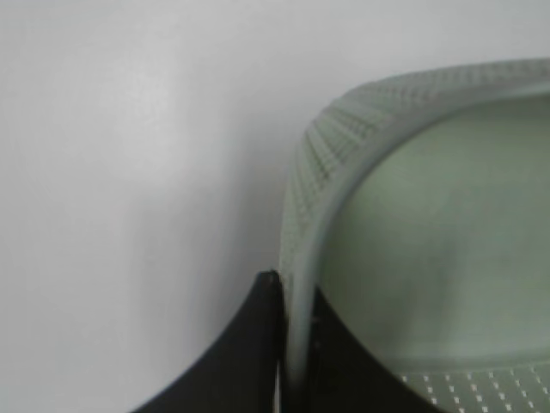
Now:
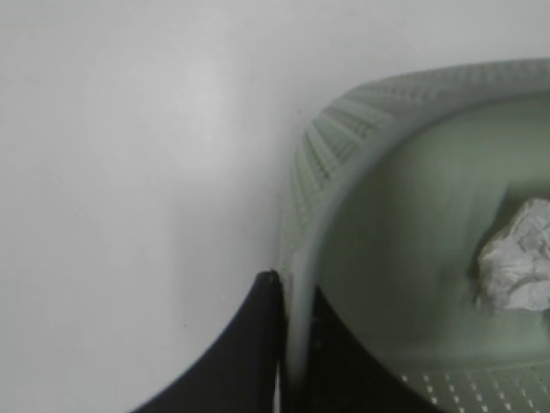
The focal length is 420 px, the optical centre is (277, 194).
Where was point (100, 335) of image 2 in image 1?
[25, 327]
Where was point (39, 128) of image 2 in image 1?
out of view
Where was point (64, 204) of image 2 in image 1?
out of view
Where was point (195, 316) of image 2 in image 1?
[125, 304]
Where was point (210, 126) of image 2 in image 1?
[141, 115]
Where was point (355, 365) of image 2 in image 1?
on the gripper
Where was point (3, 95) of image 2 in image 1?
out of view
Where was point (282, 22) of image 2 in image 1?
[213, 19]
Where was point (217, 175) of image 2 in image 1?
[148, 165]
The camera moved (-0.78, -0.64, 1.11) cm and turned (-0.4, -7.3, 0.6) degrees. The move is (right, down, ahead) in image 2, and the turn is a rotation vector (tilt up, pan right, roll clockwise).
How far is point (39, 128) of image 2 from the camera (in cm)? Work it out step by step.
Same point in image 1: out of view, so can't triangulate
Depth by eye ≈ 20.8 cm
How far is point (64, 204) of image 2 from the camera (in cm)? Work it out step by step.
Same point in image 1: out of view, so can't triangulate
Depth by eye ≈ 21.4 cm
